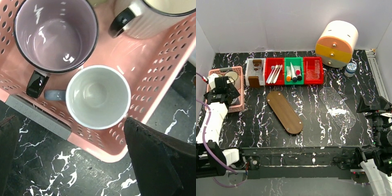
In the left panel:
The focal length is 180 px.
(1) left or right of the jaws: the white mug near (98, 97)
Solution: right
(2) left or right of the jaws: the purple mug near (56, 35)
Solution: left
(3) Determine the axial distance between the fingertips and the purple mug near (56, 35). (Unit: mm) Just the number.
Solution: 159
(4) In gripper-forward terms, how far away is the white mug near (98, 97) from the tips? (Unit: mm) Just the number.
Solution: 90
